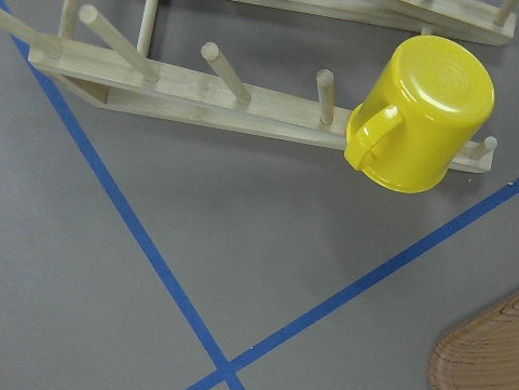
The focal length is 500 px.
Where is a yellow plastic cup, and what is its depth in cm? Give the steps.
Pixel: (423, 113)
Opposite edges: (374, 181), (465, 49)
Apparent size = √((465 − 374)² + (181 − 49)²) = 160 px
True size ≈ 9.4 cm
Depth = focal length × true size ÷ apparent size = 500 × 9.4 ÷ 160 = 29.4 cm
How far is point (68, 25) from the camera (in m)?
0.33
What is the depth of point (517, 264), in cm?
38.6
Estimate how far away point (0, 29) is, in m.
0.40
